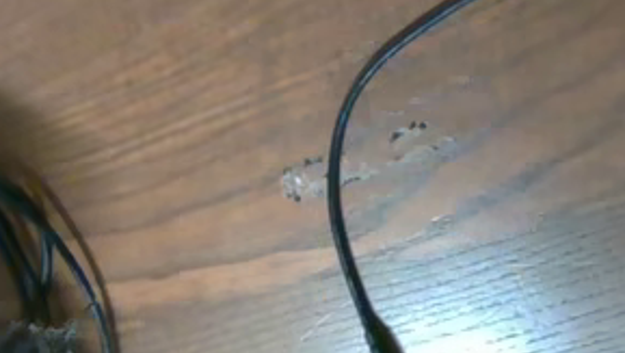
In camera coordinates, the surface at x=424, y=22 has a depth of 28 centimeters.
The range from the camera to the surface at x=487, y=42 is 27 centimeters.
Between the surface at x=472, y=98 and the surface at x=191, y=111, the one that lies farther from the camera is the surface at x=191, y=111.
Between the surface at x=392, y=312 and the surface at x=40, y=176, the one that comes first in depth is the surface at x=392, y=312.
